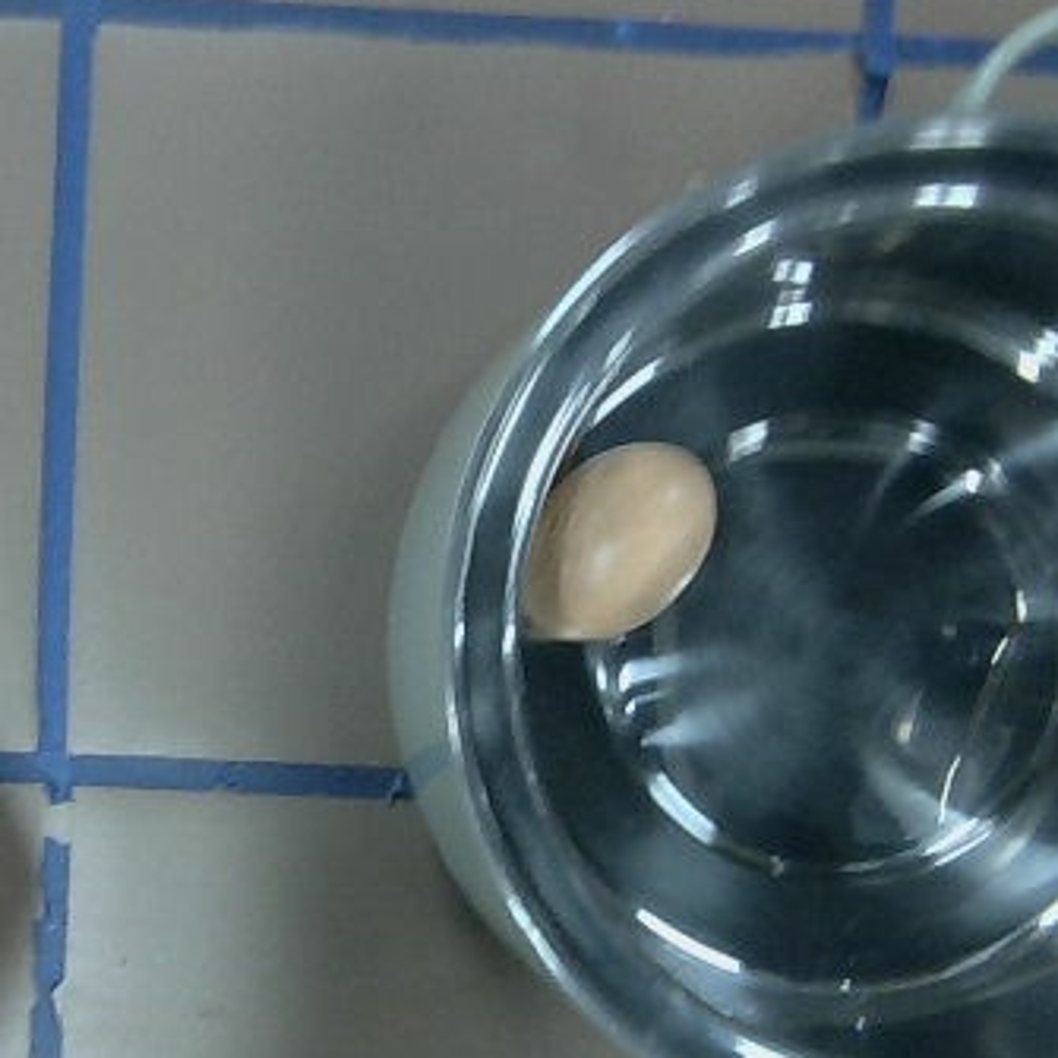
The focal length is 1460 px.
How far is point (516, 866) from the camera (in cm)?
32.3
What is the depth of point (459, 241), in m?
0.475
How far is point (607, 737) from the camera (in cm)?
43.8
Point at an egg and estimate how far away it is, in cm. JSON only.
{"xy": [626, 525], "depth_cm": 38.2}
